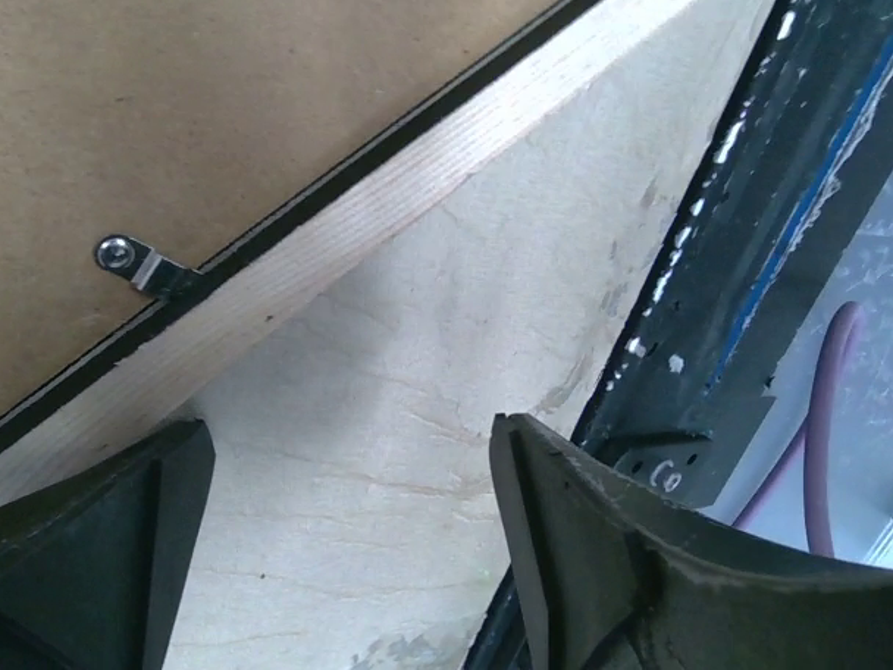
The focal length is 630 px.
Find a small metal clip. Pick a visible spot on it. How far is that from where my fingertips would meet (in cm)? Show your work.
Where the fingertips would meet: at (352, 430), depth ≈ 14.8 cm
Small metal clip: at (127, 257), depth ≈ 11.8 cm
Forward = object depth − fingertip depth = 11.8 − 14.8 = -3.0 cm
Right of the fingertips ≈ -4.1 cm
Down from the fingertips ≈ -3.7 cm
Distance = √(forward² + right² + down²) = √((-3.0)² + (-4.1)² + (-3.7)²) = 6.3 cm
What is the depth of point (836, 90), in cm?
21.3
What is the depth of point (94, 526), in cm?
9.1
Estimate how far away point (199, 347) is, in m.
0.13
